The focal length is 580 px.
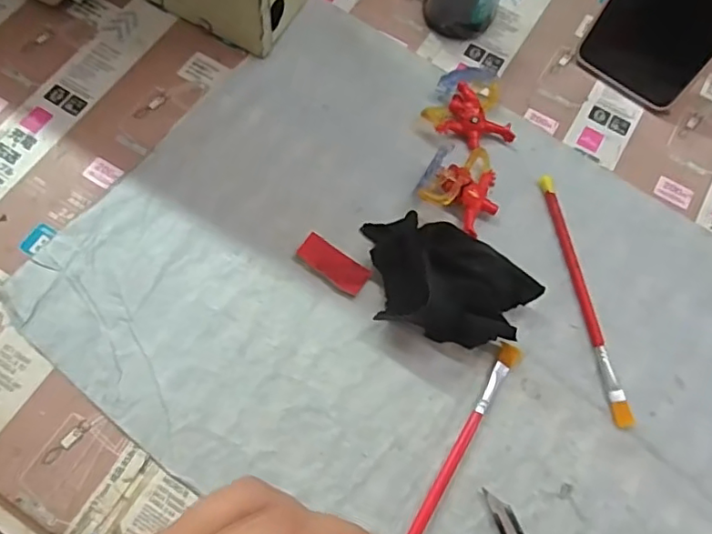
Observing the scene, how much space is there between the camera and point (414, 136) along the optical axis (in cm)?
37.9

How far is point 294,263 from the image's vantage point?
1.115 ft

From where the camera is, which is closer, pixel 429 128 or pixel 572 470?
pixel 572 470

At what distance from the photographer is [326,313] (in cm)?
33.0

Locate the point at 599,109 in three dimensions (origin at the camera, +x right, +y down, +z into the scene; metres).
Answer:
(0.167, -0.108, 0.402)

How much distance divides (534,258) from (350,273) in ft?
0.37

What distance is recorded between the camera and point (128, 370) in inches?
12.11

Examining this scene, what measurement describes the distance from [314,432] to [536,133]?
24.3 centimetres

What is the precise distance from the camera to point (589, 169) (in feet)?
1.25

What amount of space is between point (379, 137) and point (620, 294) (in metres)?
0.18

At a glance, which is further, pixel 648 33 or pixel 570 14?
pixel 570 14

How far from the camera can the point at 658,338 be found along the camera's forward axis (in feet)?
1.12

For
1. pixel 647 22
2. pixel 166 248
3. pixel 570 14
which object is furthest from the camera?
pixel 570 14

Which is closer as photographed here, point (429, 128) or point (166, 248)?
point (166, 248)

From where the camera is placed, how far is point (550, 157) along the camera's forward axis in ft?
1.25

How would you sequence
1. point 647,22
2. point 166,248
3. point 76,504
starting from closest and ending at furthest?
1. point 76,504
2. point 166,248
3. point 647,22

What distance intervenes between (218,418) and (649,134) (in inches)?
13.10

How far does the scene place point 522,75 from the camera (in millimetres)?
407

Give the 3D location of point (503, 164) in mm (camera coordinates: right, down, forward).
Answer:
(95, -66, 375)

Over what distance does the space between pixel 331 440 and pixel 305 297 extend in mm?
81

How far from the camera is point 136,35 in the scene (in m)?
0.39

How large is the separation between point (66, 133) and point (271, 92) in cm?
13.5

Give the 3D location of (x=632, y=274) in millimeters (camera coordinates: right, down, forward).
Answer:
(165, 4, 352)
